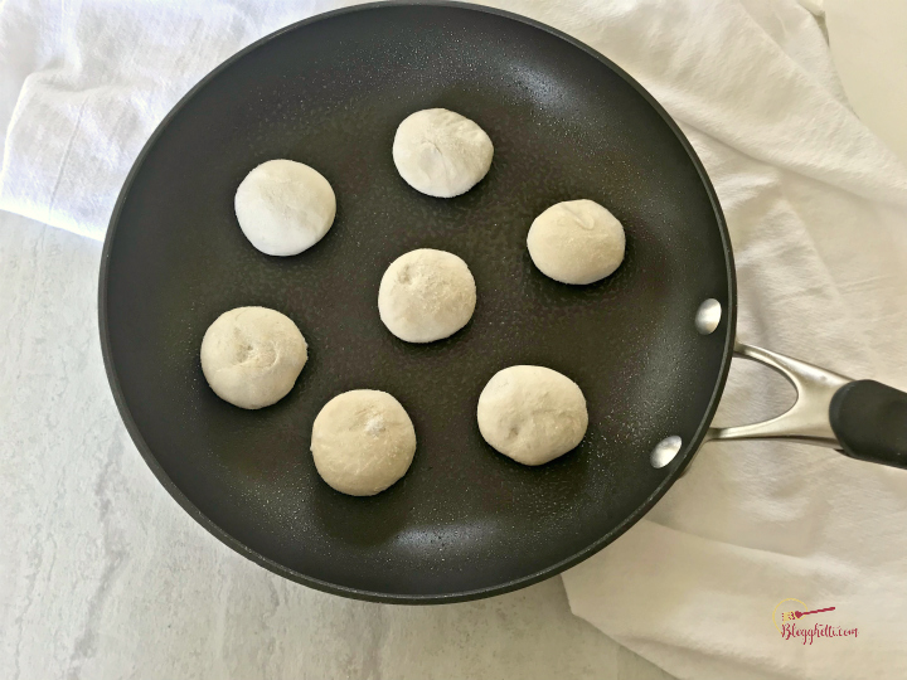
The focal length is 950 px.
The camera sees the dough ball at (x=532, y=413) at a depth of 17 inches.
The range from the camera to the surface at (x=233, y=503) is 17 inches.
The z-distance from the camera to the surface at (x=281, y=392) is 18 inches.
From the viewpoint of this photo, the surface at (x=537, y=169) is 19 inches away.
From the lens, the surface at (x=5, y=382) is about 19 inches away.
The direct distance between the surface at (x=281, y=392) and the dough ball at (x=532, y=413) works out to 5 inches.
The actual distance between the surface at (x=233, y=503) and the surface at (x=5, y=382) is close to 5 inches.
